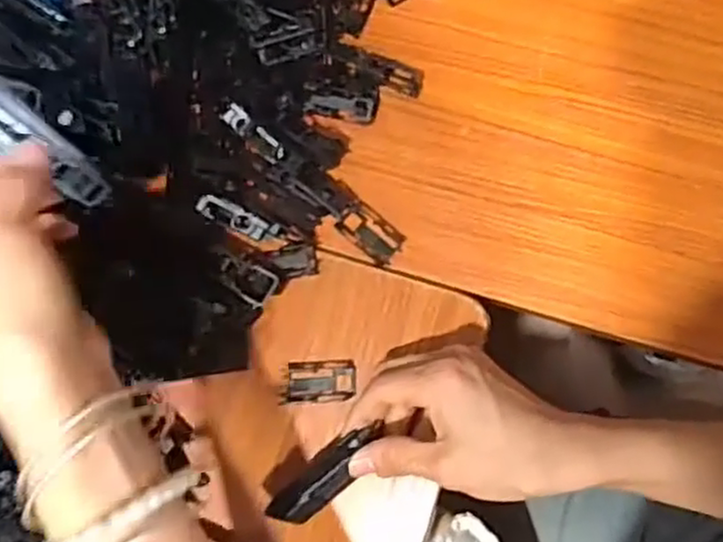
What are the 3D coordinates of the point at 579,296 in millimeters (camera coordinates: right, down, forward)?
(129, 15, 392)

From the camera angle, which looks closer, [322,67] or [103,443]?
[103,443]

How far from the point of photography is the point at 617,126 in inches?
15.84

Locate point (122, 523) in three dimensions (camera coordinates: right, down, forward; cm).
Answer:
(-8.3, 9.2, 29.7)

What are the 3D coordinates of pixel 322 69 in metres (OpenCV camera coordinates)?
(-0.020, -0.125, 0.434)

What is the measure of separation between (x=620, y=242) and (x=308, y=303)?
0.187m

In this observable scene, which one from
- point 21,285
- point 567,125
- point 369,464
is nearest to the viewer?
point 21,285

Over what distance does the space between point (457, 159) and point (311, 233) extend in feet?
0.323

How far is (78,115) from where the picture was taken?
1.443 feet

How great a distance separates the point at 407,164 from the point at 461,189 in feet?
0.122

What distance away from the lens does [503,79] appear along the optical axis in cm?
42.2

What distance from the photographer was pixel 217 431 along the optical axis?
0.429 meters

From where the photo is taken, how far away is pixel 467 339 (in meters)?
0.401

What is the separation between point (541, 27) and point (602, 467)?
269 mm

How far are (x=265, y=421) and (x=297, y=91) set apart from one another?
0.195 meters

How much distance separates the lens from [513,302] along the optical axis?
40.7 centimetres

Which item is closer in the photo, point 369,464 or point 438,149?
point 369,464

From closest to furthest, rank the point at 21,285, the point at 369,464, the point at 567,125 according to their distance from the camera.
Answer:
the point at 21,285 → the point at 369,464 → the point at 567,125

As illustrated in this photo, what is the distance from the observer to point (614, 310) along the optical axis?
0.386m

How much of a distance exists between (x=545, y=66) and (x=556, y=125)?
0.042m

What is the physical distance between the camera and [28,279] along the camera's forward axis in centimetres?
29.9

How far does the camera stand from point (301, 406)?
0.420 metres
